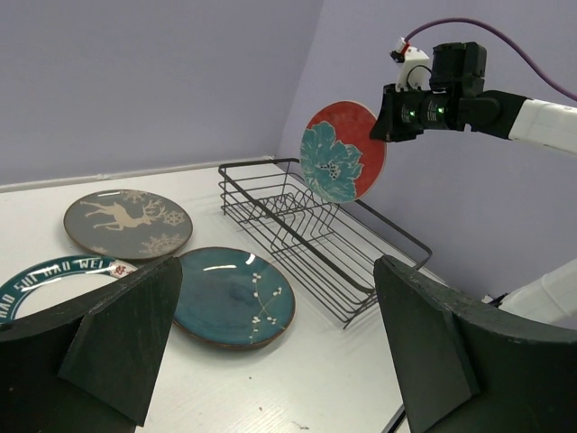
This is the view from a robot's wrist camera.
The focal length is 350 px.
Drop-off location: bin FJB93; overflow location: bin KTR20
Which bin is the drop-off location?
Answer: Bin FJB93
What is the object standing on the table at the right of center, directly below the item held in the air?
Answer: A black wire dish rack
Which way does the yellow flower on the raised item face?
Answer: The flower on the raised item is teal-blue, not yellow.
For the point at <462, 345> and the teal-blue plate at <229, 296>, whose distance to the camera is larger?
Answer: The teal-blue plate at <229, 296>.
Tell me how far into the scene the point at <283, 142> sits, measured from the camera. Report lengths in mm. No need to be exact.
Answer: 1148 millimetres.
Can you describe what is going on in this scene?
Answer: A robot arm at the upper right is holding a red plate with a flower design near a black wire dish rack. Three more decorated plates lie on a white table to the left of the rack. The dark fingers of the gripper carrying the camera show at the bottom.
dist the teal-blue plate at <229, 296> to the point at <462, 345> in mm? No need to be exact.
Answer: 523 millimetres.
